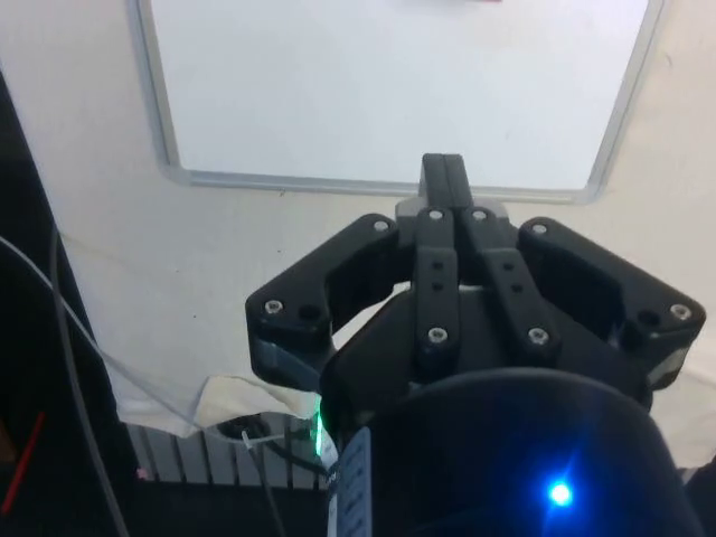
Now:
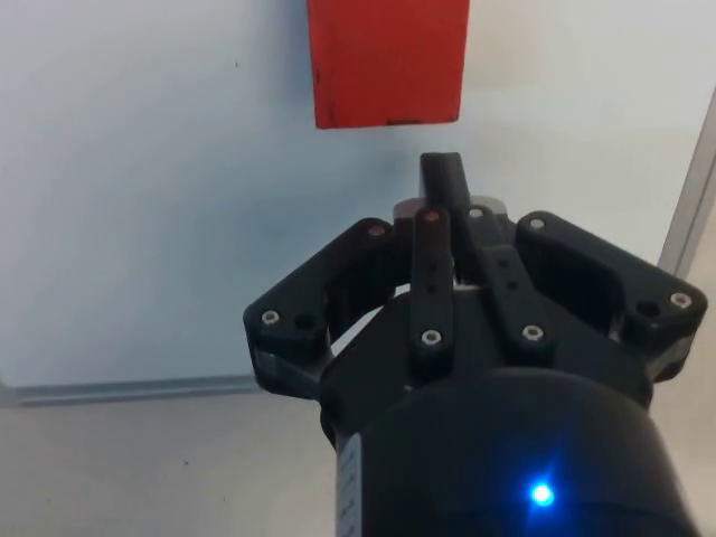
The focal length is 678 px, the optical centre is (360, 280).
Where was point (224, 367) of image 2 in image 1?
[327, 170]
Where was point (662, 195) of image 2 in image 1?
[621, 68]
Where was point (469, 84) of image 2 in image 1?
out of view
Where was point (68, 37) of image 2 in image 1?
out of view
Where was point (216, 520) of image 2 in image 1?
hidden
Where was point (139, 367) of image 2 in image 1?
[273, 163]
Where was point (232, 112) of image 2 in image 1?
out of view
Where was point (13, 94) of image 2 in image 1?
out of view
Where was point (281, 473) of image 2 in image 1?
hidden
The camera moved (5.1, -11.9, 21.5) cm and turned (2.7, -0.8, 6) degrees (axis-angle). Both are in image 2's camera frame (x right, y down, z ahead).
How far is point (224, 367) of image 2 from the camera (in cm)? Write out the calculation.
Match in image 1: (327, 170)
Lens distortion: small
Corrected for the turn = (327, 170) rotated by (-2.7, 0.8, -6) degrees = (327, 206)
Parallax in y = 206 − 367 = -161 px
Pixels from centre = 206 − 280 = -74 px
Depth = (focal length × move down − pixels from centre × move ahead) ÷ parallax = (678 × (-11.9) − (-74) × 21.5) ÷ (-161) = (-8068.2 − (-1591)) ÷ (-161) = -6477.2 ÷ (-161) = 40.2 cm
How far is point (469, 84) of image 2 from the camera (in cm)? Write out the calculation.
Match in image 1: out of view, so can't triangulate
Depth by eye ≈ 27.8 cm
